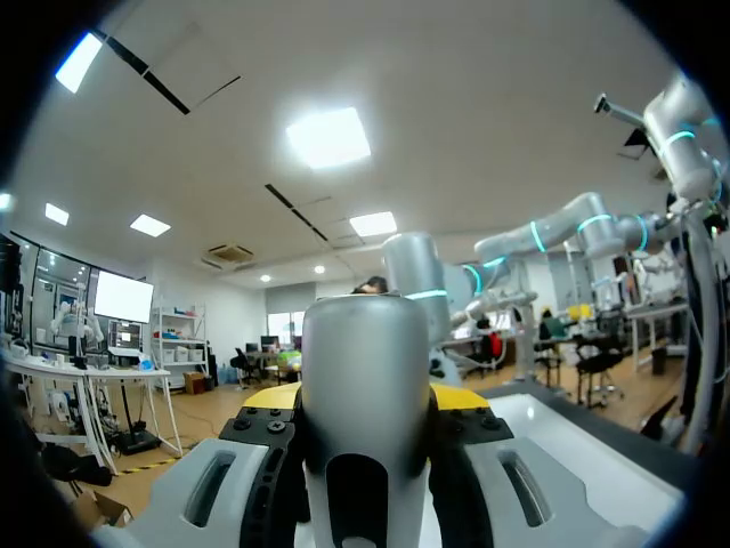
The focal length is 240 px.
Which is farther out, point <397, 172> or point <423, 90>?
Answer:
Point <397, 172>.
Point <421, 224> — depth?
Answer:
3.6 m.
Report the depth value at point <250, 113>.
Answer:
1.4 m.
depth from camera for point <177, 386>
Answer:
2.9 m.
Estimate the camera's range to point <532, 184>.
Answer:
2.5 m.
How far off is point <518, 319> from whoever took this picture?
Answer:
2.1 m.
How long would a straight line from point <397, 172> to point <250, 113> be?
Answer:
1.6 m.
